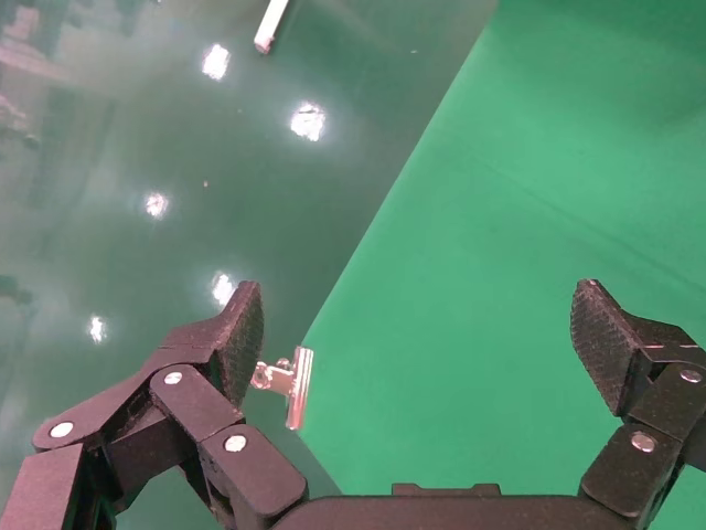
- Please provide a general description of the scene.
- A black two-fingered gripper is open above a green setting, with a shiny metal clip near its left finger. A bright green surface fills the right side, while a darker, glossy green floor with reflected lights occupies the left. A thin white object is partly visible at the top edge.
- How far is the metal clip at (289, 384) from where the picture was taken?
- It's roughly 481 mm from the lens.
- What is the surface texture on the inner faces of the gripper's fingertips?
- A fine, bumpy texture.
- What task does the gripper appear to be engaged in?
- Possibly picking up or placing a clip.
